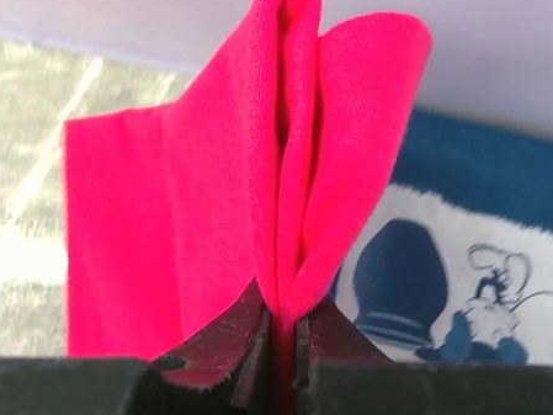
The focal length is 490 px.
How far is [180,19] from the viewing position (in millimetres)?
253

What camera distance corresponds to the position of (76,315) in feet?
0.94

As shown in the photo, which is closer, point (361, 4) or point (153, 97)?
point (361, 4)

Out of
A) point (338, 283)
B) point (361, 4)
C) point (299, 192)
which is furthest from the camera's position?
point (338, 283)

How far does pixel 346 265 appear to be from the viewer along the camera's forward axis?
0.27 metres

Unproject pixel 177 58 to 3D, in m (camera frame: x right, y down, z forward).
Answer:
(-0.060, -0.091, 0.302)

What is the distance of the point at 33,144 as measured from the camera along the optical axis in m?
0.30

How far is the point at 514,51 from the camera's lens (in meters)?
0.23

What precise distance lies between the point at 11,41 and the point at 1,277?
144mm

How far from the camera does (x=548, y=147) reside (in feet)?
1.04

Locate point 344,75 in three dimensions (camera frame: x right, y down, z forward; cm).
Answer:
(1.8, -3.4, 12.6)

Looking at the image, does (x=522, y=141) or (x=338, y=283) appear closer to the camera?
(x=338, y=283)

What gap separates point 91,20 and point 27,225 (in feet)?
0.41

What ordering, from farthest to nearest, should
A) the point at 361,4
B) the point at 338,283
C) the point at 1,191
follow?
the point at 1,191, the point at 338,283, the point at 361,4

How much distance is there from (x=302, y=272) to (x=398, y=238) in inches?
7.29

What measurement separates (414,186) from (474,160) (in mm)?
48

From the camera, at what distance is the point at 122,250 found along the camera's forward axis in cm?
28.8

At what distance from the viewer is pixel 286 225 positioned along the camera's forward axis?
0.386 feet

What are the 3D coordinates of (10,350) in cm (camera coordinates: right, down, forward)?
(-15.2, 8.2, 28.4)

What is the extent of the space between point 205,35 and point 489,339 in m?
0.24

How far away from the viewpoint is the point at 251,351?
82 millimetres

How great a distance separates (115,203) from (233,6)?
134mm
